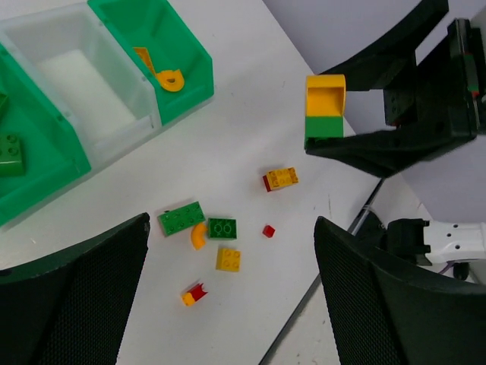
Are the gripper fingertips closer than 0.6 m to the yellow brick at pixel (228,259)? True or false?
True
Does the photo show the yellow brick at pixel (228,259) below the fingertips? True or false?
True
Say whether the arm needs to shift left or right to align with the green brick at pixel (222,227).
Left
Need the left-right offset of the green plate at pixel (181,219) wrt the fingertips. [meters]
0.08 m left
